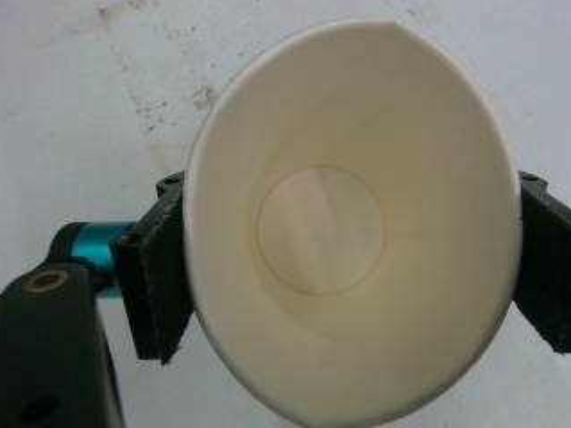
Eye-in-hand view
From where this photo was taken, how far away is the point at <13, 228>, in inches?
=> 6.7 inches
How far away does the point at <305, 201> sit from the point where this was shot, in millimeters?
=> 130 millimeters
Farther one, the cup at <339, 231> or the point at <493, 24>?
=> The point at <493, 24>
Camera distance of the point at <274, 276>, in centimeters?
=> 12.4 centimeters
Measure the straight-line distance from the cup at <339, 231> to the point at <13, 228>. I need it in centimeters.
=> 13.7 centimeters
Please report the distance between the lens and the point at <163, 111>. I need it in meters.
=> 0.187 meters
